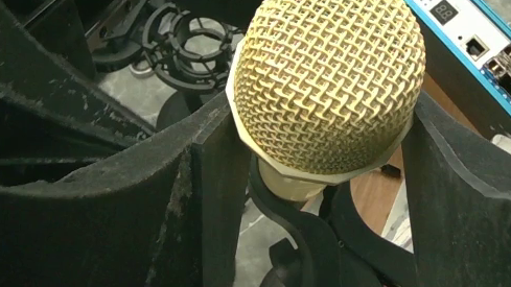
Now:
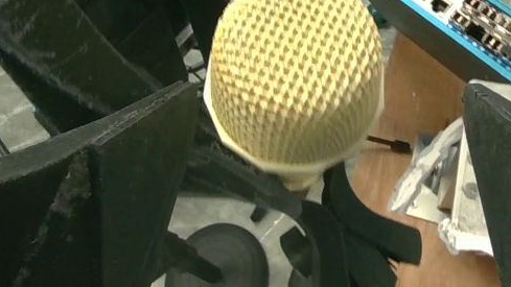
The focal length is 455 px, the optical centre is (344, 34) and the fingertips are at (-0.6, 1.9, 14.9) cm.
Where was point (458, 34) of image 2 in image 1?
[489, 83]
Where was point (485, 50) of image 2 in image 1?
out of view
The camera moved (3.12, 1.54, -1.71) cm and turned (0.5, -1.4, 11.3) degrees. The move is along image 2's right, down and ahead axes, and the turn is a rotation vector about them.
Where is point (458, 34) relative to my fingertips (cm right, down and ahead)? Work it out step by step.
In image 1: (489, 83)
Lens distortion: small
With the camera's turn undone = (489, 83) rotated by (-0.5, 1.4, -11.3) degrees = (509, 57)
Disparity in x = 509 - 458 = 51 px
Pixels from centre = 509 - 344 = 165 px
Depth = (focal length * move right - pixels from centre * move ahead) / disparity = (455 * 3.12 - 165 * (-1.71)) / 51 = (1419.6 - (-282.15)) / 51 = 1701.75 / 51 = 33.4 cm
Right of the camera = (x - centre x) * depth / focal length = (458 - 344) * 33.4 / 455 = 8.4 cm
Down from the camera = (y - centre y) * depth / focal length = (34 - 34) * 33.4 / 455 = 0.0 cm
Offset = (right, down, depth) - fingertips = (8.4, 0.0, 33.4) - (-0.6, 1.9, 14.9) = (9.0, -1.9, 18.5) cm
Between the fingers? no
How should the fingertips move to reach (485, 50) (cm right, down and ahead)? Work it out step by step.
In image 1: out of view, so can't triangulate
Depth ~ 32.3 cm
Right of the camera = (x - centre x) * depth / focal length = (485 - 344) * 32.3 / 455 = 10.0 cm
Down from the camera = (y - centre y) * depth / focal length = (50 - 34) * 32.3 / 455 = 1.1 cm
Offset = (right, down, depth) - fingertips = (10.0, 1.1, 32.3) - (-0.6, 1.9, 14.9) = (10.6, -0.8, 17.4) cm
Between the fingers? no
